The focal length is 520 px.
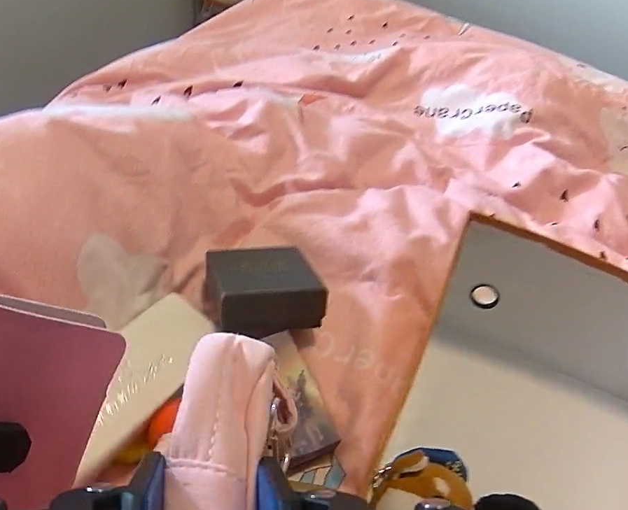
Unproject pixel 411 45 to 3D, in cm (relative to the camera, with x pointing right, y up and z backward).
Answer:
(16.7, 34.1, -79.7)

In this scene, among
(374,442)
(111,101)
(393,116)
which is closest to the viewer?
(374,442)

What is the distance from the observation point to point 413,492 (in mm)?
258

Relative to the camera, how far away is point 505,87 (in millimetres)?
722

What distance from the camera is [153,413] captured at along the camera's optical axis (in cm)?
29.1

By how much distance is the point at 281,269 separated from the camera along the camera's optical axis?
1.253ft

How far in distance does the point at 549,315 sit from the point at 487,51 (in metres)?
0.56

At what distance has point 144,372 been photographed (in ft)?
1.02

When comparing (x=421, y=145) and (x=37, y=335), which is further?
(x=421, y=145)

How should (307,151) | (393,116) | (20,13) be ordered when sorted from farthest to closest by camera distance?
(20,13) → (393,116) → (307,151)

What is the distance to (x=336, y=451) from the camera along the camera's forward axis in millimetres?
330

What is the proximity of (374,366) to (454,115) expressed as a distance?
48.0 cm

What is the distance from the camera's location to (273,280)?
0.37m

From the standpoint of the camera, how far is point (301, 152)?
539 mm

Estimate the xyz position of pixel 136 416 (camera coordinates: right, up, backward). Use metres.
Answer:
(-0.103, -0.093, -0.284)

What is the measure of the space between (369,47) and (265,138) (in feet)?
1.88

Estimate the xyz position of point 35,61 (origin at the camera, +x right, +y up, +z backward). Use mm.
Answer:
(-854, 666, -1455)

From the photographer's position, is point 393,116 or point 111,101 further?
point 393,116

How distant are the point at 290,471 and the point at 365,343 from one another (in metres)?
0.11

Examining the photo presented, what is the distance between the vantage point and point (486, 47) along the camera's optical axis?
2.627ft

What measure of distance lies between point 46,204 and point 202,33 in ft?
2.27

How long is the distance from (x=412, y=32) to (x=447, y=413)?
0.91 m

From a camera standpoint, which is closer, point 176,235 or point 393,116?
point 176,235
